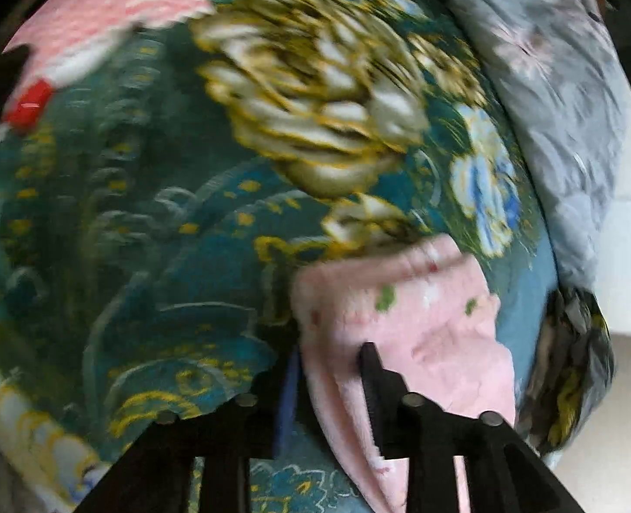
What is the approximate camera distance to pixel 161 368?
116mm

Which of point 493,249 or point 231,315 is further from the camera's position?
point 493,249

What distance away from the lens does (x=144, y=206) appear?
0.122 meters

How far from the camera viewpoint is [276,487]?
12.7cm

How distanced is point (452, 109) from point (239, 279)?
0.299 metres

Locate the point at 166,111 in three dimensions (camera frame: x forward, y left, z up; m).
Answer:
(0.126, 0.090, 0.090)

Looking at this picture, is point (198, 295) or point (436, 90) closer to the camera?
point (198, 295)

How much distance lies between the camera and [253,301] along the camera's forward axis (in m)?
0.145

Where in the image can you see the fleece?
(409,313)

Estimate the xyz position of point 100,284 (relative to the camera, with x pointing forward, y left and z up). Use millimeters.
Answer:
(109, 115, -12)

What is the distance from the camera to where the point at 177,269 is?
0.422ft

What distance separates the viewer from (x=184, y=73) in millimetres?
130

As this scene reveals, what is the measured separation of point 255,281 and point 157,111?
0.122 meters

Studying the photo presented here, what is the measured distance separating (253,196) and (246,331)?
0.251 feet

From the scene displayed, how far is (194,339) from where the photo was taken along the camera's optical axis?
5.02 inches

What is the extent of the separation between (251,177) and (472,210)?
0.762ft

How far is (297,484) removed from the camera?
134 mm
